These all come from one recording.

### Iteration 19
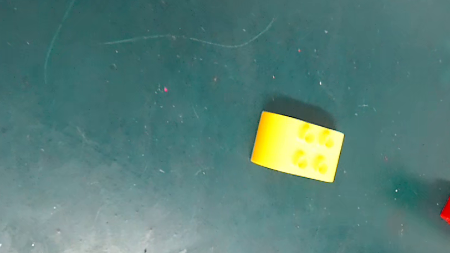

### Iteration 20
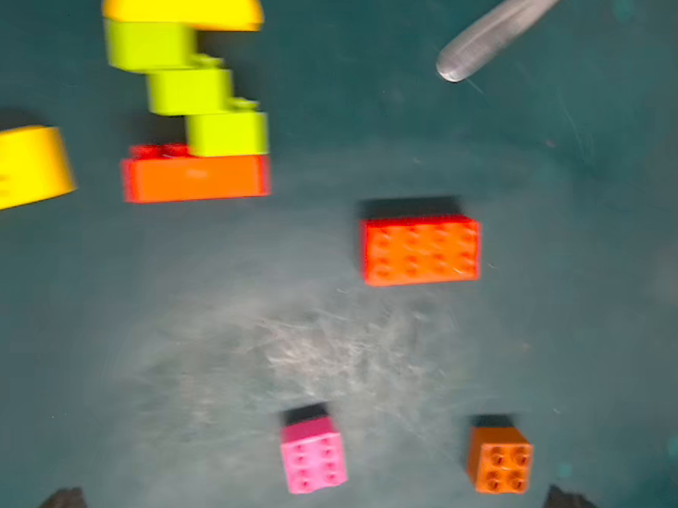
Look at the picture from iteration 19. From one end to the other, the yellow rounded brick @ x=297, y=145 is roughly 2.2 inches.
